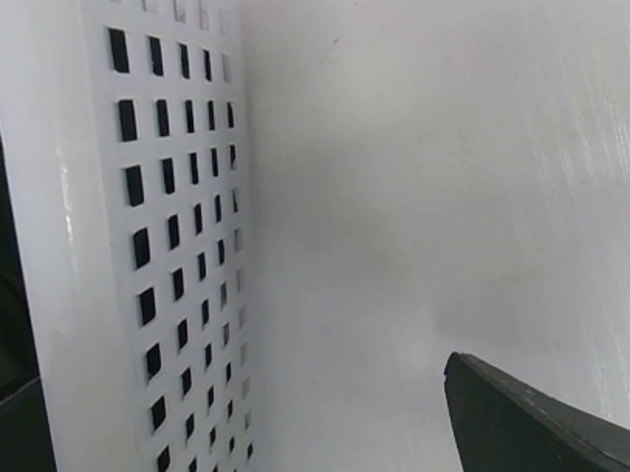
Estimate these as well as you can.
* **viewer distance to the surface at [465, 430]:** 13.5 centimeters.
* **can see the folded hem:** No.
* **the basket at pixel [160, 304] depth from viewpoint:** 10.6 centimeters.
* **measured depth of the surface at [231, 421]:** 15.4 centimeters.
